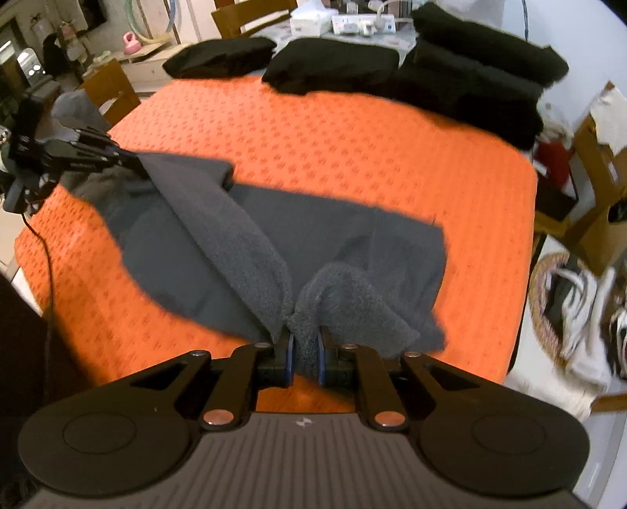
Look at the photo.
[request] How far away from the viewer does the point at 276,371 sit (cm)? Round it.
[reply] 9
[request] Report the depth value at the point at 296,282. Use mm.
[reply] 261
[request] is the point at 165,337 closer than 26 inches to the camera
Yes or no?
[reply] Yes.
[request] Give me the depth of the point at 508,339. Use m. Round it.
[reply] 0.24
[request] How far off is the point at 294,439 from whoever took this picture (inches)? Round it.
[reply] 2
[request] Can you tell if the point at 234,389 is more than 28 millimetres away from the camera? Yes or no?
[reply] Yes.
